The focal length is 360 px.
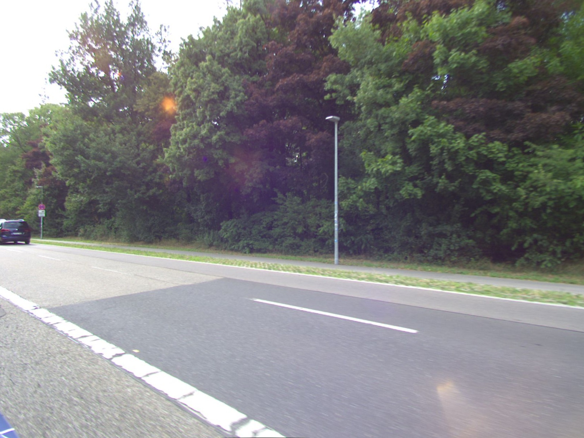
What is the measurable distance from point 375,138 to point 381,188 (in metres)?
1.78

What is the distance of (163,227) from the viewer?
26.4 meters

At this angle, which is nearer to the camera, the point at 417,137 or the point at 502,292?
the point at 502,292

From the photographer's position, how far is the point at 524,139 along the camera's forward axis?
1289cm

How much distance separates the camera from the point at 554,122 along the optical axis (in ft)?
34.7

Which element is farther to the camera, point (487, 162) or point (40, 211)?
point (40, 211)

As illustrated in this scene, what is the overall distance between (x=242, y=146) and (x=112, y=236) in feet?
55.7

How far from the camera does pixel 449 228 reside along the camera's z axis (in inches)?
504

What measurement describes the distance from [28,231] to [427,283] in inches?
974

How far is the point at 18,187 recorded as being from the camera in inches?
1622

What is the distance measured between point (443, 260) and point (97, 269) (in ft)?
38.3

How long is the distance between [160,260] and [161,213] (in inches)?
536

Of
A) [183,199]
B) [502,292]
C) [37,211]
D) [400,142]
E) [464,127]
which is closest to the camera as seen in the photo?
[502,292]

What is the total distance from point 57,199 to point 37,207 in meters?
6.07

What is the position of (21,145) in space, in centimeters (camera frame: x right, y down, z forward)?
(-4096, -1080, 5238)

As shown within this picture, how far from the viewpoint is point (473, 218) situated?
1435cm

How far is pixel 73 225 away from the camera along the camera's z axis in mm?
35815

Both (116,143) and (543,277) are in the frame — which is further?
(116,143)

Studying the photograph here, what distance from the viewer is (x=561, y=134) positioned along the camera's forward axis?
11819mm

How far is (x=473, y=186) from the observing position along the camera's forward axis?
473 inches

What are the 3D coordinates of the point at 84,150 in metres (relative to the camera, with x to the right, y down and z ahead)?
(-15.12, -4.83, 25.55)

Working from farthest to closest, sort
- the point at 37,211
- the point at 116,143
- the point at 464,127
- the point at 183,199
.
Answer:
the point at 37,211 → the point at 183,199 → the point at 116,143 → the point at 464,127

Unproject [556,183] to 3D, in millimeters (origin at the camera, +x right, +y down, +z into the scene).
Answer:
(7049, -936, 10270)
